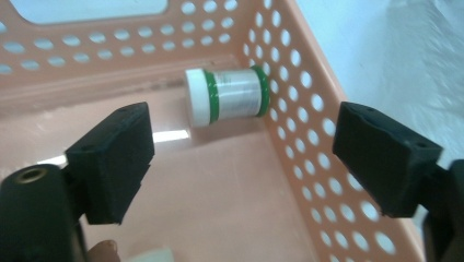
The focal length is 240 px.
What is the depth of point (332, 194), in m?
0.136
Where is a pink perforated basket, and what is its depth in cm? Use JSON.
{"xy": [305, 135], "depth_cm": 14.7}
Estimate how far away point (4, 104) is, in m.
0.161
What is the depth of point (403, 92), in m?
0.236
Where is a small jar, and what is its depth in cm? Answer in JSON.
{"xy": [228, 95], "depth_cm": 16.1}
